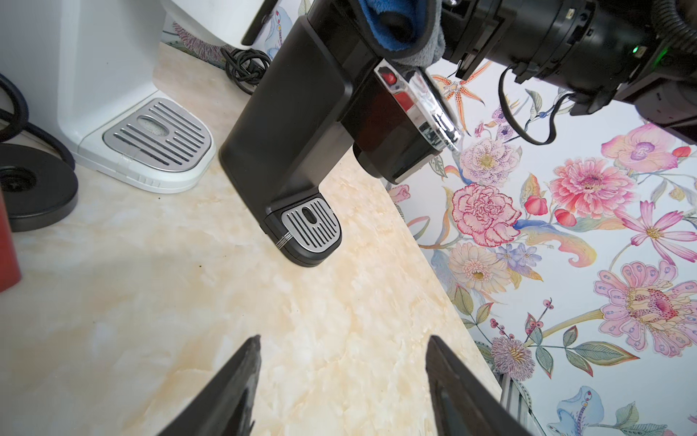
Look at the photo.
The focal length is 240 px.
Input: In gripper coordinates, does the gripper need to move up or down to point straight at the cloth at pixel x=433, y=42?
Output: Up.
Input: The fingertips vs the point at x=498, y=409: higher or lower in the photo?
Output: Higher.
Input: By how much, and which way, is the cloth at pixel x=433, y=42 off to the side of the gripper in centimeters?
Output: Right: 7.3 cm.
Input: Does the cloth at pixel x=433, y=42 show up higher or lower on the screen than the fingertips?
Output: Higher.
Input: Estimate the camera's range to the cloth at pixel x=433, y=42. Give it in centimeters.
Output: 20.1 cm.
